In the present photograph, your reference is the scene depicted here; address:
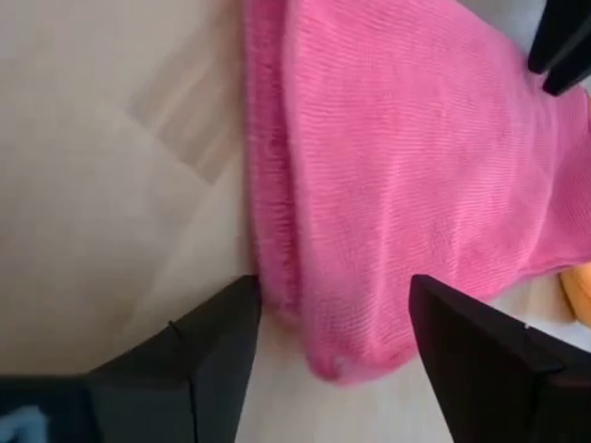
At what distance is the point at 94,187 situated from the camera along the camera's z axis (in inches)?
3.11

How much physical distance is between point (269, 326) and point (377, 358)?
38 millimetres

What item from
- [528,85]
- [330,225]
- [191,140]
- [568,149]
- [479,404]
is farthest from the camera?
[568,149]

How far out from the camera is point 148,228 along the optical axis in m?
0.09

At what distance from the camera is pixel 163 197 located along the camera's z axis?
89 mm

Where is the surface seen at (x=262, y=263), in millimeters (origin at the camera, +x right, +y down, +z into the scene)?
(-9, 11, 107)

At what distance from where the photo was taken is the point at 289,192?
0.357 ft

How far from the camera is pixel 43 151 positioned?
7.3cm

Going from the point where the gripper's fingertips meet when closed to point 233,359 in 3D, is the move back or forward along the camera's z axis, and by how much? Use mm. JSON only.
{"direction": "back", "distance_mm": 29}

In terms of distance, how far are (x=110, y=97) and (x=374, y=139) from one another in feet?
0.26

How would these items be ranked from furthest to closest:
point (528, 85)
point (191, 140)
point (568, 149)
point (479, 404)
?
1. point (568, 149)
2. point (528, 85)
3. point (191, 140)
4. point (479, 404)

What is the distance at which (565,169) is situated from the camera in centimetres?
23.8

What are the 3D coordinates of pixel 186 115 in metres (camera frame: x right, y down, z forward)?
(-0.025, -0.025, 0.092)

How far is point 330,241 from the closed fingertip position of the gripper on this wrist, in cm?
1.4

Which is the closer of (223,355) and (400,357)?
(223,355)

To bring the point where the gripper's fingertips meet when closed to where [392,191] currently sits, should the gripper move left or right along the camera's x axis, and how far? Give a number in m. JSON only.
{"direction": "right", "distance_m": 0.022}

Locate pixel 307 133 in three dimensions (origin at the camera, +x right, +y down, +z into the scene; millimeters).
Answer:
(3, -24, 109)

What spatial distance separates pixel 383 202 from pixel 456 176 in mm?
50

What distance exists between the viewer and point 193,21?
9.2 centimetres

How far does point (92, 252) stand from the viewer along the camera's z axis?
80 millimetres

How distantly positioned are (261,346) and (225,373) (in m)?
0.04

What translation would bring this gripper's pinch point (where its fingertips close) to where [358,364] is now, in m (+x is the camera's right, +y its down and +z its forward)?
(0.009, 0.024, 0.011)

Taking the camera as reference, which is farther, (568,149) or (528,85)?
(568,149)

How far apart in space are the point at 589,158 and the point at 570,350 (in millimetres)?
224

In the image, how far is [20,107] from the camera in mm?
70

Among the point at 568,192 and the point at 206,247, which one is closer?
the point at 206,247

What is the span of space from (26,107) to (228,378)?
0.204ft
